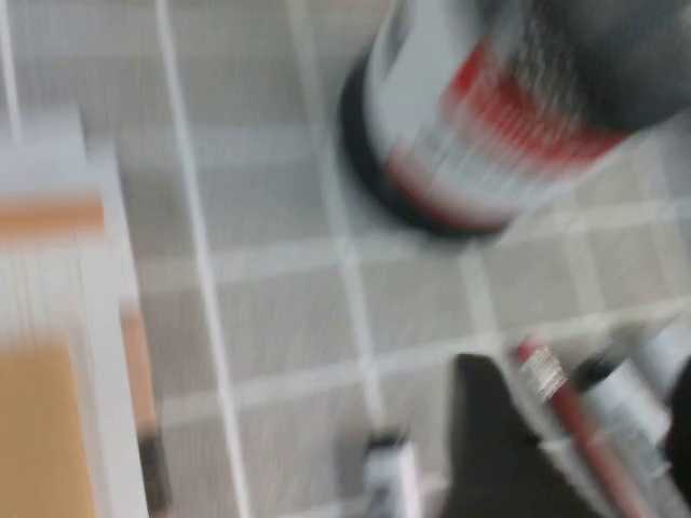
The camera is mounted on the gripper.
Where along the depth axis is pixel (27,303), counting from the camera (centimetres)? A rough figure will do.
17 cm.

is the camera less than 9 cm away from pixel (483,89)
No

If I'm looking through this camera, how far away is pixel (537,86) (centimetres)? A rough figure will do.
Close to 16 cm.

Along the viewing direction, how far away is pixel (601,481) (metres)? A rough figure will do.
About 0.24 m.

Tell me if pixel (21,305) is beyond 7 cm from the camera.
Yes

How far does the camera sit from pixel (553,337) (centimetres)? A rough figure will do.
Looks like 25 cm.

